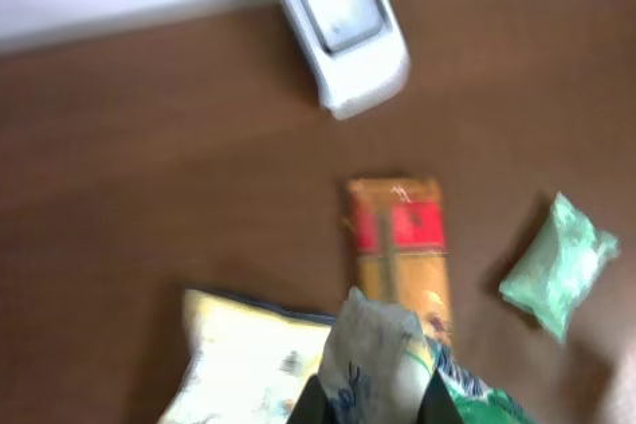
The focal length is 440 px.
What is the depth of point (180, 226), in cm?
41.7
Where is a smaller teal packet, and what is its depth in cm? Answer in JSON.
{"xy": [546, 283], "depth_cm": 45.0}
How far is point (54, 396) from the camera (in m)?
0.376
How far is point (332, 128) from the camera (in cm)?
46.1
